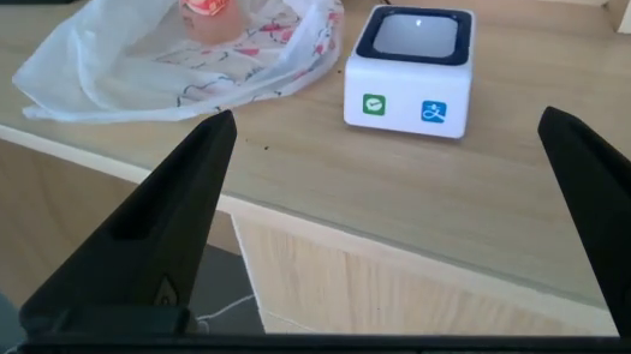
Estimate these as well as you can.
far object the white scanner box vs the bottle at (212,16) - The bottle
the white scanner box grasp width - 3.7 inches
